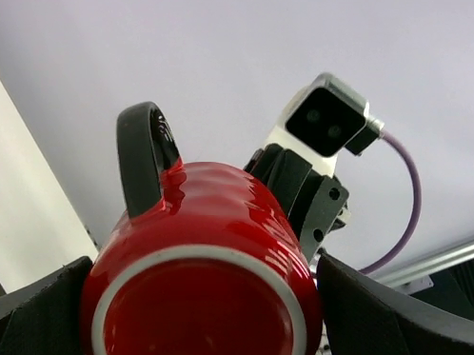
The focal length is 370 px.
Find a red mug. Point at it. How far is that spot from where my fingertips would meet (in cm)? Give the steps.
Where the fingertips would meet: pixel (202, 263), depth ≈ 14.9 cm
Red mug: pixel (202, 307), depth ≈ 11.5 cm
Forward = object depth − fingertip depth = 11.5 − 14.9 = -3.4 cm
Right of the fingertips ≈ 0.0 cm
Down from the fingertips ≈ 1.0 cm
Distance = √(forward² + right² + down²) = √((-3.4)² + 0.0² + 1.0²) = 3.5 cm
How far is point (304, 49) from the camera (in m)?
0.70
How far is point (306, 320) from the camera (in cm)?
11.5
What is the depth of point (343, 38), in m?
0.69
